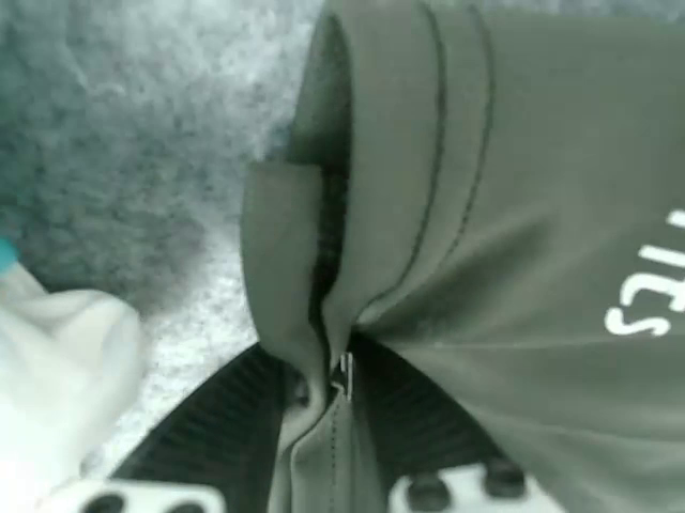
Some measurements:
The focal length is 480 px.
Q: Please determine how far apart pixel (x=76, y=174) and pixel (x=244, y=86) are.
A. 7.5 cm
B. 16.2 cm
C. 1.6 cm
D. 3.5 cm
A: D.
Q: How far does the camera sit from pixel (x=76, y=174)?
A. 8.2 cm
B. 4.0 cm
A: A.
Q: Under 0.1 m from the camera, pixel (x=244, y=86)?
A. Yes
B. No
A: A.
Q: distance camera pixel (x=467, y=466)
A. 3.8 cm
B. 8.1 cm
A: B.
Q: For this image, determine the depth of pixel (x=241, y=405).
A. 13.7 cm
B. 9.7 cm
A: B.
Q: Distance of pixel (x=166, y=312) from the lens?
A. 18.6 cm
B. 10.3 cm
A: B.
